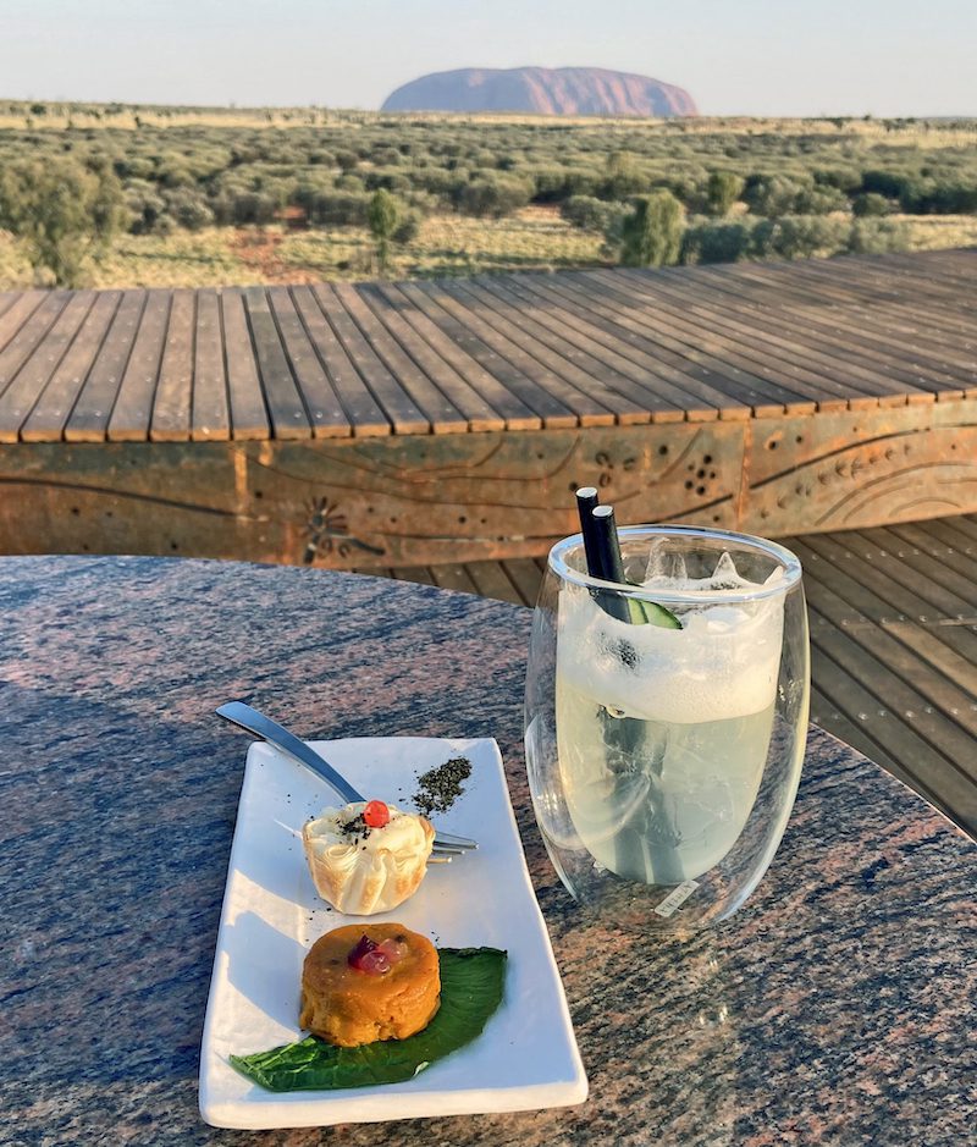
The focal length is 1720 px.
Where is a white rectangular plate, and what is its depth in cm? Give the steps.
Location: (435, 913)
Endpoints: (248, 751), (497, 1110)
Span in pixels = √((497 - 248)² + (1110 - 751)²) = 437 px
True span ≈ 13.8 cm
Distance from the camera = focal length × true span / span in pixels = 1720 × 13.8 / 437 = 54.3 cm
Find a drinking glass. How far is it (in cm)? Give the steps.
Location: (668, 720)
Endpoints: (646, 928), (686, 529)
Span in pixels = √((686 - 646)² + (928 - 529)²) = 401 px
True span ≈ 12.7 cm
Distance from the camera = focal length × true span / span in pixels = 1720 × 12.7 / 401 = 54.5 cm
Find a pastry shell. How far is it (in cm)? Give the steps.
Location: (368, 860)
Endpoints: (309, 864), (430, 854)
Span in pixels = √((430 - 309)² + (864 - 854)²) = 121 px
True span ≈ 3.9 cm
Distance from the camera = focal length × true span / span in pixels = 1720 × 3.9 / 121 = 55.4 cm
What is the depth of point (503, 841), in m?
0.60
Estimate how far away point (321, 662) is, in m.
0.77
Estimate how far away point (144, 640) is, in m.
0.80
